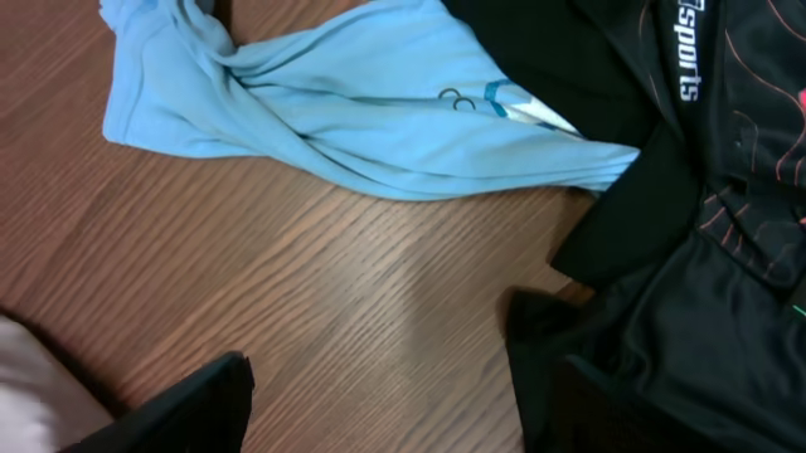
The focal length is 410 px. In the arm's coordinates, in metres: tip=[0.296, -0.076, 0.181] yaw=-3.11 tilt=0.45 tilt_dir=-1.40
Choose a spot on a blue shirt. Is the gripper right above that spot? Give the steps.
Blue shirt: pixel (367, 115)
Spot straight below the gripper: (419, 280)
Error right in the image ≈ -0.034 m
Error up in the image ≈ 0.113 m
Image right, in the arm's axes = (cos(yaw), sin(yaw)) = (cos(-3.11), sin(-3.11)) = (-1.000, -0.032)
Image up, in the arm's axes = (-sin(yaw), cos(yaw)) = (0.032, -1.000)
Move = error right × image right + error up × image up = -0.034 × (-1.000, -0.032) + 0.113 × (0.032, -1.000) = (0.038, -0.112) m
Target = tip + move = (0.296, -0.076) + (0.038, -0.112) = (0.334, -0.188) m
Distance to move = √(0.038² + (-0.112)²) = 0.118 m
Lined up (within 0.02 m)? 0.118 ≥ 0.02, so no
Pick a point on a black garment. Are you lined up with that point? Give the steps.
Black garment: pixel (680, 253)
Spot straight below the gripper: (419, 280)
Error right in the image ≈ 0.157 m
Error up in the image ≈ 0.022 m
Image right, in the arm's axes = (cos(yaw), sin(yaw)) = (cos(-3.11), sin(-3.11)) = (-1.000, -0.032)
Image up, in the arm's axes = (-sin(yaw), cos(yaw)) = (0.032, -1.000)
Move = error right × image right + error up × image up = 0.157 × (-1.000, -0.032) + 0.022 × (0.032, -1.000) = (-0.156, -0.027) m
Target = tip + move = (0.296, -0.076) + (-0.156, -0.027) = (0.140, -0.103) m
Distance to move = √((-0.156)² + (-0.027)²) = 0.158 m
Lined up (within 0.02 m)? 0.158 ≥ 0.02, so no
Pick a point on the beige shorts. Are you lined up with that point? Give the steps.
Beige shorts: pixel (32, 390)
Spot straight below the gripper: (419, 280)
Error right in the image ≈ -0.291 m
Error up in the image ≈ -0.086 m
Image right, in the arm's axes = (cos(yaw), sin(yaw)) = (cos(-3.11), sin(-3.11)) = (-1.000, -0.032)
Image up, in the arm's axes = (-sin(yaw), cos(yaw)) = (0.032, -1.000)
Move = error right × image right + error up × image up = -0.291 × (-1.000, -0.032) + (-0.086) × (0.032, -1.000) = (0.288, 0.095) m
Target = tip + move = (0.296, -0.076) + (0.288, 0.095) = (0.584, 0.019) m
Distance to move = √(0.288² + 0.095²) = 0.303 m
Lined up (within 0.02 m)? 0.303 ≥ 0.02, so no
